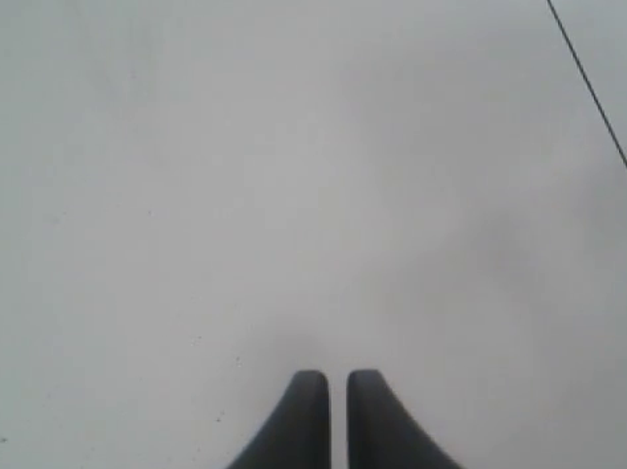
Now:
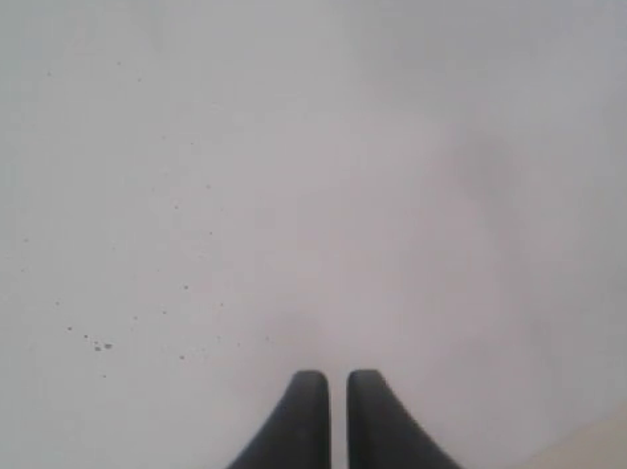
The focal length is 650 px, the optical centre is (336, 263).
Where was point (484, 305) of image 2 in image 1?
[521, 392]
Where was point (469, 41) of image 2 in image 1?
[476, 126]
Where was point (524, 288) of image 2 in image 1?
[559, 368]
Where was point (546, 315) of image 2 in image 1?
[584, 393]
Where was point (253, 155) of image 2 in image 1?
[272, 274]
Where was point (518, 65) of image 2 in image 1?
[527, 143]
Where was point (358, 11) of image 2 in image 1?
[362, 112]
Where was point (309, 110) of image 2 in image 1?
[323, 220]
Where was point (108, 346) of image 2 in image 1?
out of view
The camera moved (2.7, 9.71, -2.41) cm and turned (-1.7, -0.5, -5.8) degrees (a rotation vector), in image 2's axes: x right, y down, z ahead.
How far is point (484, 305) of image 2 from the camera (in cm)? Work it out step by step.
In image 1: (521, 392)
Lens distortion: small
Without the rotation = (521, 392) rotated by (1.7, 0.5, 5.8) degrees = (513, 391)
Disparity in y = 391 - 305 = 86 px
Pixels from centre = 391 - 263 = 128 px
Depth = (focal length × move down - pixels from centre × move ahead) / disparity = (650 × 9.71 - 128 × (-2.41)) / 86 = (6311.5 - (-308.48)) / 86 = 6619.98 / 86 = 77.0 cm
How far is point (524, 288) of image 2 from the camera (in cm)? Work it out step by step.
In image 1: (559, 368)
Lens distortion: small
Without the rotation = (559, 368) rotated by (1.7, 0.5, 5.8) degrees = (553, 371)
Disparity in y = 371 - 288 = 83 px
Pixels from centre = 371 - 263 = 108 px
Depth = (focal length × move down - pixels from centre × move ahead) / disparity = (650 × 9.71 - 108 × (-2.41)) / 83 = (6311.5 - (-260.28)) / 83 = 6571.78 / 83 = 79.2 cm
